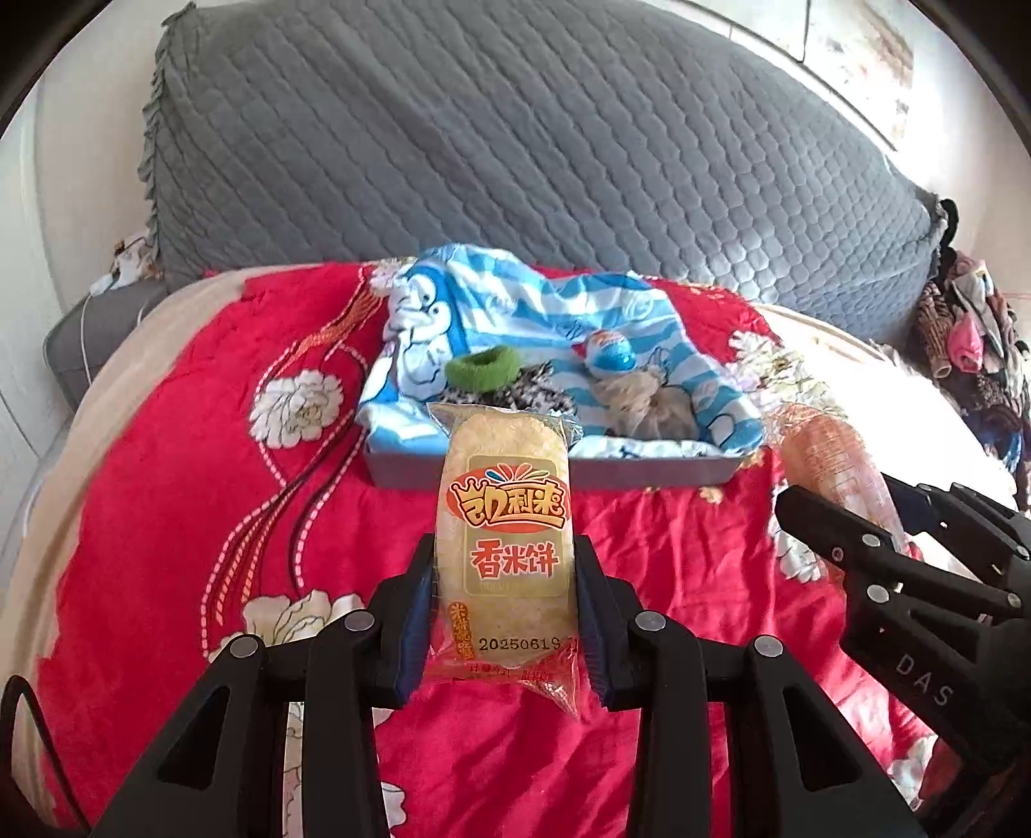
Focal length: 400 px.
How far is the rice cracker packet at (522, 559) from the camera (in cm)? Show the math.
Physical size: about 3.7 cm
Edge pixels: (435, 558), (573, 560)
Apparent size = sqrt((573 - 435)^2 + (560 - 558)^2) = 138 px
Depth = focal length * physical size / apparent size = 400 * 3.7 / 138 = 10.7 cm
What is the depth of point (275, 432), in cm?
29.1
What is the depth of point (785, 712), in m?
0.045
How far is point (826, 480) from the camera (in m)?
0.113
